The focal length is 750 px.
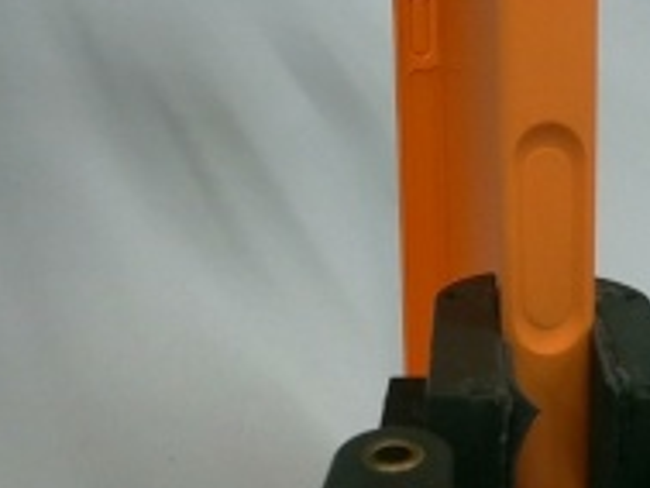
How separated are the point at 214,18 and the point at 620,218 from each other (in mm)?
189

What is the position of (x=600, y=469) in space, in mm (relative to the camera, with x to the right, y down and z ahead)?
(30, 24, 76)

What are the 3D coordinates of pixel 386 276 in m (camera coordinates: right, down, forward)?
(0.020, 0.010, 0.231)

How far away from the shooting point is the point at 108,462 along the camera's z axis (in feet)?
0.564

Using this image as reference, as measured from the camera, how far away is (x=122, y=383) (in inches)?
7.41

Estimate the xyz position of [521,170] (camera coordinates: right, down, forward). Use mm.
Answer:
(21, -8, 78)

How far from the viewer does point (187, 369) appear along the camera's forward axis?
19.4cm

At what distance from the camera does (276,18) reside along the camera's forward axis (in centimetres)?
34.8

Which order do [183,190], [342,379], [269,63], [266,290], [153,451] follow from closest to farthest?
[153,451] → [342,379] → [266,290] → [183,190] → [269,63]

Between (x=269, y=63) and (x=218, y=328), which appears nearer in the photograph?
(x=218, y=328)

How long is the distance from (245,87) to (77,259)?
111mm

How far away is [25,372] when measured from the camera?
0.187 metres

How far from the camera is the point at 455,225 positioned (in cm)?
13.0

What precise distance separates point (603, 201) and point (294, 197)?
0.123 metres

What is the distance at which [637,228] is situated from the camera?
275mm

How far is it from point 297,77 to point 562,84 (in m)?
0.245

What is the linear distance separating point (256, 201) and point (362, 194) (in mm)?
37

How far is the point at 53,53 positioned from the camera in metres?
0.293

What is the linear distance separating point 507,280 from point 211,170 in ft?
0.609

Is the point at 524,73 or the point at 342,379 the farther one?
the point at 342,379

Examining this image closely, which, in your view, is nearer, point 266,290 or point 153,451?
point 153,451

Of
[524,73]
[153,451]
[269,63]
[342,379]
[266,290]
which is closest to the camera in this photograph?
[524,73]

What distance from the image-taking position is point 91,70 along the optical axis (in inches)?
11.42
